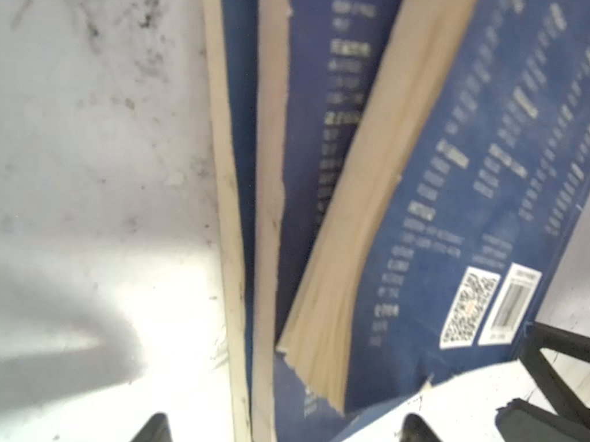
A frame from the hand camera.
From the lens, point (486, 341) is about 0.158 m away.
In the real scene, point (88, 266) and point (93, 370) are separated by 0.027 m, point to point.
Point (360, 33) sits 0.082 m from the camera.
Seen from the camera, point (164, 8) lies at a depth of 0.080 m.
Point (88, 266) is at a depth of 0.089 m.
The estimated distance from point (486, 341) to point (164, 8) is 0.157 m.
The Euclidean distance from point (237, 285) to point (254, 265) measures 0.009 m.
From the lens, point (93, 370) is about 0.098 m away.
